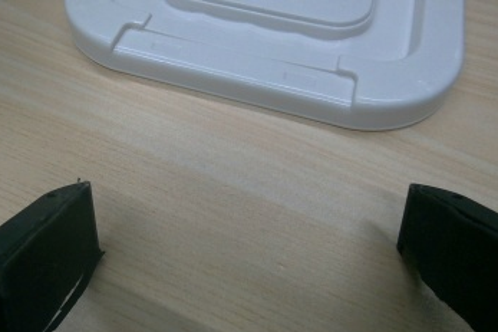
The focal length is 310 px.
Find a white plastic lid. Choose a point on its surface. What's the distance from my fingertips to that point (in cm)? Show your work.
Where the fingertips would meet: pixel (243, 190), depth ≈ 11.2 cm
White plastic lid: pixel (349, 63), depth ≈ 11.5 cm
Ahead = object depth - fingertip depth = 11.5 - 11.2 = 0.3 cm
Right of the fingertips ≈ 3.9 cm
Down from the fingertips ≈ -4.7 cm
Distance = sqrt(ahead^2 + right^2 + down^2) = sqrt(0.3^2 + 3.9^2 + (-4.7)^2) = 6.1 cm
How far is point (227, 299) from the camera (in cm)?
9.0
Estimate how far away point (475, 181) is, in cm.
10.7
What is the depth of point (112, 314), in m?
0.088
